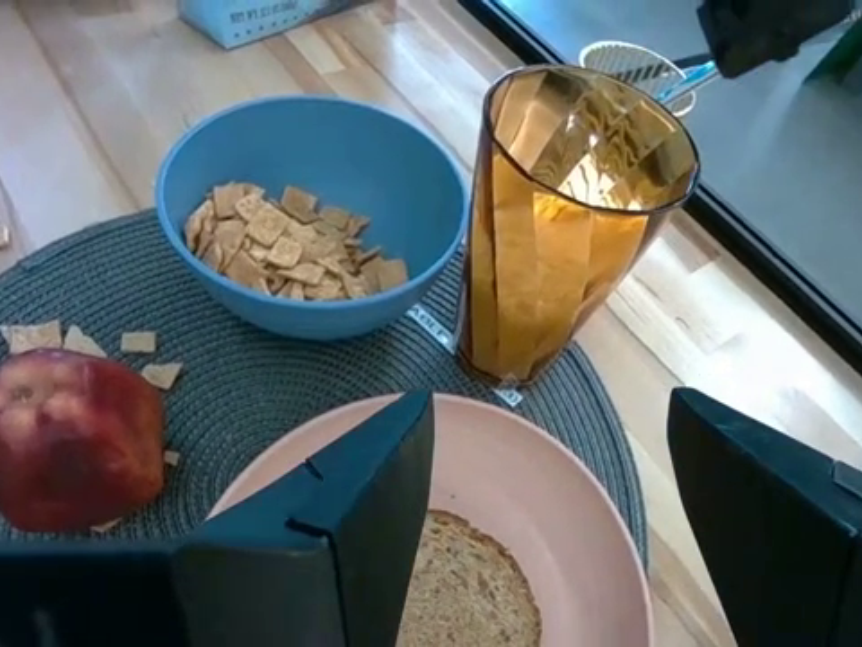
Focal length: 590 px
Judging by the wrist camera, the tool tip reaches alignment with the pink plate at (516, 484) by moving down.
To face the small blue bowl at (324, 144) head-on, the arm should shift in its camera frame up.
To line up with the red apple at (60, 419), the gripper must shift left.
